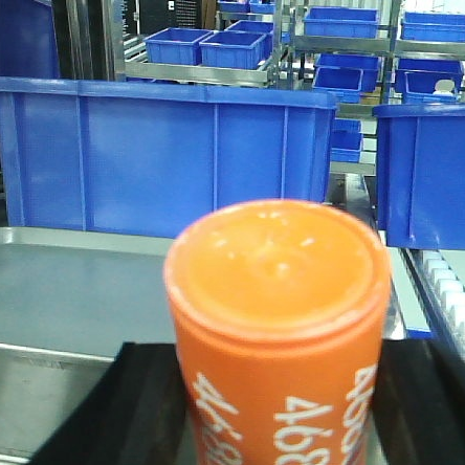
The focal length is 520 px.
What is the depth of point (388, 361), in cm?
10.2
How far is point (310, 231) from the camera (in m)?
0.10
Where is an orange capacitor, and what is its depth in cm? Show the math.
Position in the image: (277, 283)
Edge pixels: (176, 350), (380, 350)
Apparent size = 380 - 176 = 204 px
Real size ~ 3.8 cm
Depth = focal length * real size / apparent size = 520 * 3.8 / 204 = 9.7 cm
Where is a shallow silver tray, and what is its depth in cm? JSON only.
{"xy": [43, 283], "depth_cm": 42.7}
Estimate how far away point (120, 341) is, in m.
0.34
